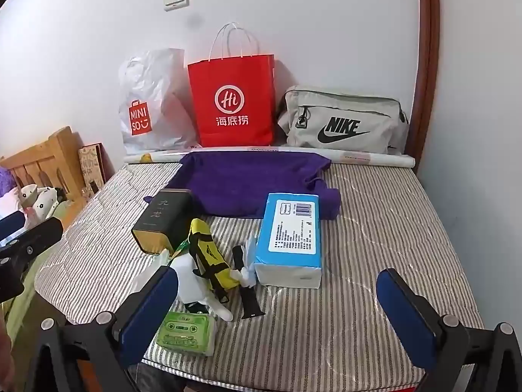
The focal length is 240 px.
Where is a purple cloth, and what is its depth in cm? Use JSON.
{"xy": [231, 184], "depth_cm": 54.1}
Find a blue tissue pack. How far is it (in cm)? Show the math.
Location: (288, 249)
Edges: (257, 240), (320, 240)
Size in the image = 320 − 257 = 63 px
Actual size ≈ 8.9 cm
Distance from the camera = focal length × actual size ÷ size in the image = 240 × 8.9 ÷ 63 = 33.9 cm
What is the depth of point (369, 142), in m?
0.60
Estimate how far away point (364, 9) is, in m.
0.50
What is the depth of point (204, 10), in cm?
52.6
